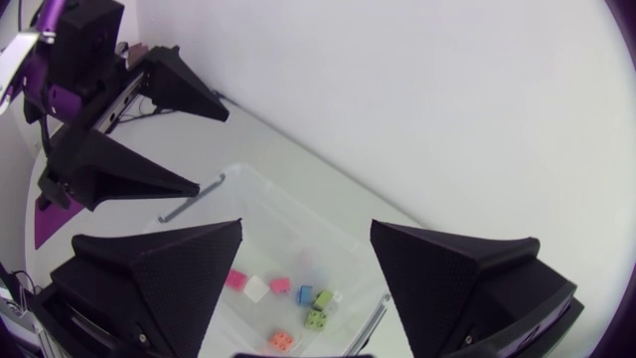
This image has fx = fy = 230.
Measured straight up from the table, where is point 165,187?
32 cm
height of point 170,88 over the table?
34 cm
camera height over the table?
41 cm
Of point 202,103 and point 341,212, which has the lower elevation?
point 341,212
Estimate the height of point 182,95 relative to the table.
33 cm
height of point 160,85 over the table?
34 cm
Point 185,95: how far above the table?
33 cm
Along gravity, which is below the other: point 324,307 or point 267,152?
point 267,152
